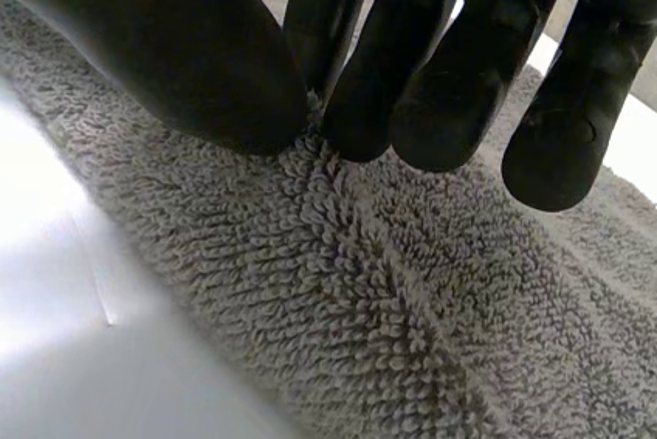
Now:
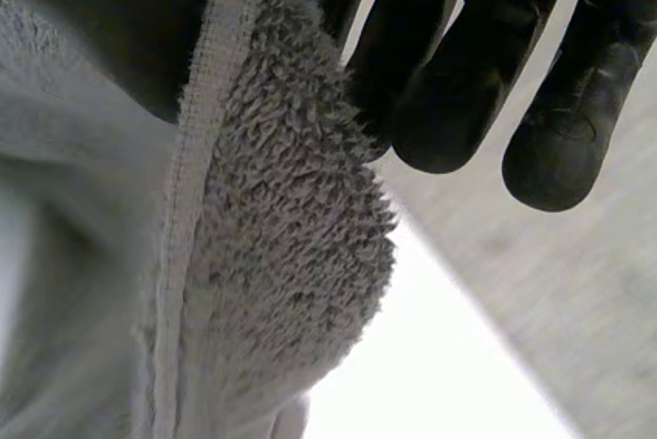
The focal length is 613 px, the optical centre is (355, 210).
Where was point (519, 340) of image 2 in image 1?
out of view
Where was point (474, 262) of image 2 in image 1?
out of view
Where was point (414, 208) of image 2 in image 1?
out of view
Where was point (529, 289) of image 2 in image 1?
out of view
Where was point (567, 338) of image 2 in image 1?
out of view
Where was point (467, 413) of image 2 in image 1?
out of view
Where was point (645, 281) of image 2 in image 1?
out of view
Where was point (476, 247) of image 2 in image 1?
out of view
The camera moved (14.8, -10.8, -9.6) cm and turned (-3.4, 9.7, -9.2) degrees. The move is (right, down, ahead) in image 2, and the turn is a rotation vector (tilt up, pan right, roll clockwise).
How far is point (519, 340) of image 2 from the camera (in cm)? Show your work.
In image 1: out of view, so can't triangulate
Depth by eye: about 70.1 cm
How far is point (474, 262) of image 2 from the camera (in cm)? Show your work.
In image 1: out of view, so can't triangulate
Depth by eye: about 71.7 cm
